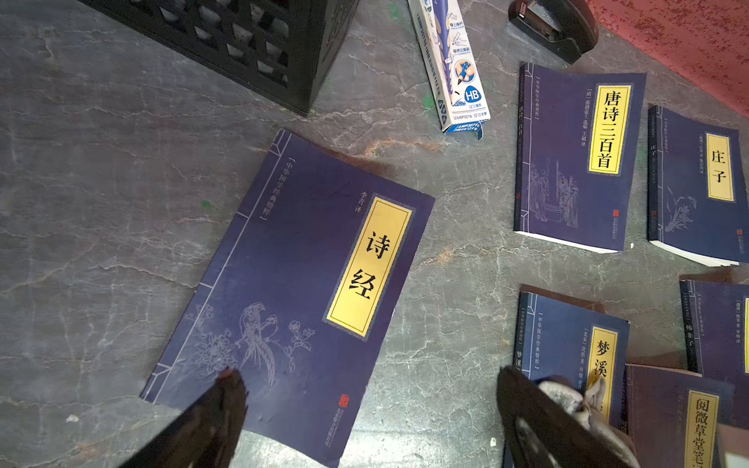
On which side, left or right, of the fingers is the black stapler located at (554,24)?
Should be right.

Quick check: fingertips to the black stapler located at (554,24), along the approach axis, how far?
315mm along the approach axis.

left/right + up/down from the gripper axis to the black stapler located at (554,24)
It's 215mm to the right and 152mm up.

